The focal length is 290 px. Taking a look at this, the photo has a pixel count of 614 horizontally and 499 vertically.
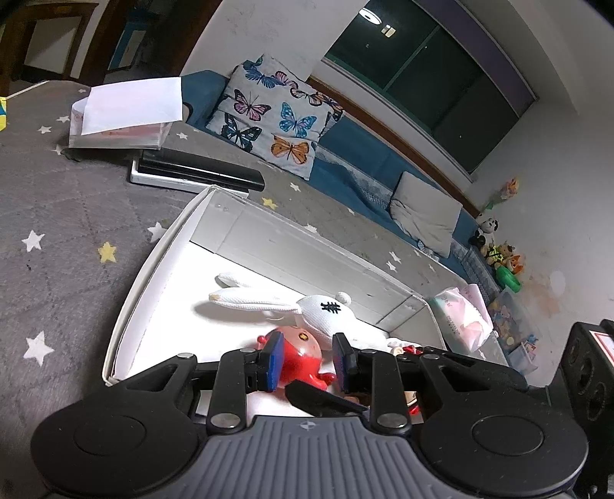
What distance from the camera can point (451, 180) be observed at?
8.403ft

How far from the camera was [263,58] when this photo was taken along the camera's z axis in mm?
1299

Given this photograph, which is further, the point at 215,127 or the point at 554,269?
the point at 554,269

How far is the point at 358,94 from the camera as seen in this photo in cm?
201.8

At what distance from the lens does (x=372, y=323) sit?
1.132ft

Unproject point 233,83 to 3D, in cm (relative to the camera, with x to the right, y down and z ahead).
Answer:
(-40.8, -100.3, 125.7)

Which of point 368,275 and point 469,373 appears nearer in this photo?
point 469,373

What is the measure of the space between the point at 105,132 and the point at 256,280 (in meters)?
0.241

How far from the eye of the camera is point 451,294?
0.443m

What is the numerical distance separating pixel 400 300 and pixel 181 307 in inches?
9.42

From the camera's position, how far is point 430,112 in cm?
228.0

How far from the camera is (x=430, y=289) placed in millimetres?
553

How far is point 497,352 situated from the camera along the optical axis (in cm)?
57.9

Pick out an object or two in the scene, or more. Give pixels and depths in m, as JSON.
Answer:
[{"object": "white knitted rabbit", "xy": [307, 307], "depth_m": 0.246}, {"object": "white open box", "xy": [154, 264], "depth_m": 0.146}, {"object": "butterfly pillow", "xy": [276, 114], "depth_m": 1.336}, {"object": "plastic tissue pack", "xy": [459, 318], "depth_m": 0.422}]

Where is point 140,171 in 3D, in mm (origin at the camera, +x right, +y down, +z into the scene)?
(-191, -111, 267)

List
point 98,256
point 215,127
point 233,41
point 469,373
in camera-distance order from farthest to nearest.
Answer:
1. point 233,41
2. point 215,127
3. point 98,256
4. point 469,373

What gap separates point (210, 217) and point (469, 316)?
0.417 metres

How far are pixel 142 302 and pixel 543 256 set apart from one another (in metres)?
2.542
